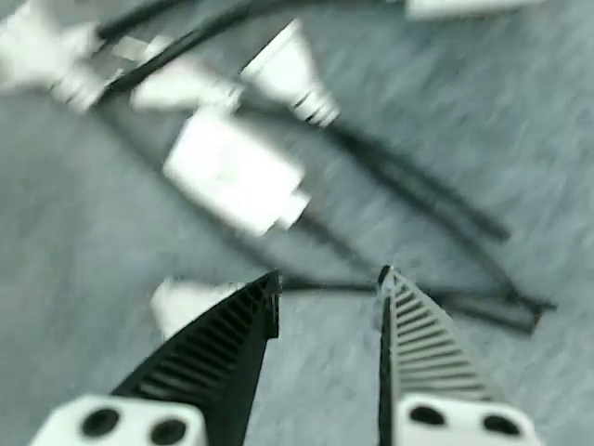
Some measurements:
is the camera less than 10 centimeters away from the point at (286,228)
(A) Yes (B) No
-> (B)
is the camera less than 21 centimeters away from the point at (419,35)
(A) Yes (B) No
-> (A)
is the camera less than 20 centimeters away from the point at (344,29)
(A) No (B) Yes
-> (B)
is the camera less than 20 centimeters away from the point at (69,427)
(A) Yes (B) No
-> (A)
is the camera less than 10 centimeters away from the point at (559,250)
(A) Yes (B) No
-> (B)
